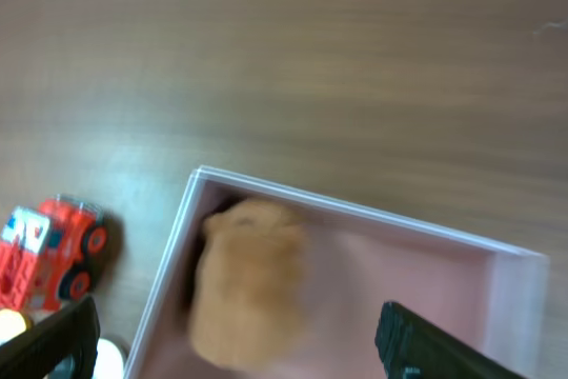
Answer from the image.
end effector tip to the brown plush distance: 10.1 cm
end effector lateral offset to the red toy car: left by 14.7 cm
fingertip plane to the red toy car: 14.4 cm
